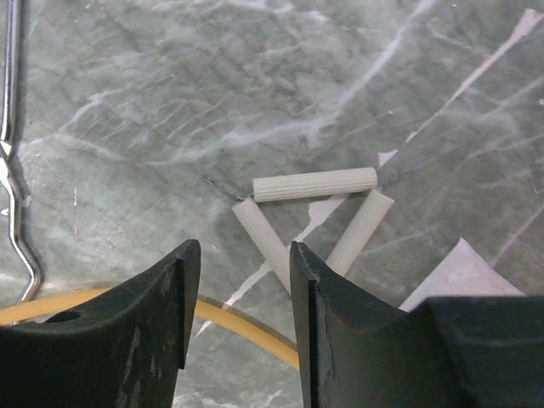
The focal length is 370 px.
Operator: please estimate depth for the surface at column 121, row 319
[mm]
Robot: Approximately 70 millimeters
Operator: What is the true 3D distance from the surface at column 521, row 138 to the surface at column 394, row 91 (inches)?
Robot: Approximately 2.6 inches
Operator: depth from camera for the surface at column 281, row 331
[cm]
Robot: Approximately 18.5 centimeters
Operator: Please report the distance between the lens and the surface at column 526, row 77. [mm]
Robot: Approximately 169 millimeters
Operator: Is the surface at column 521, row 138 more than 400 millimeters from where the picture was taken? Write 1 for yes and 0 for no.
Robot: 0
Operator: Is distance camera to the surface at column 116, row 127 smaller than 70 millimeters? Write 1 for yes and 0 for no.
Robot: 0
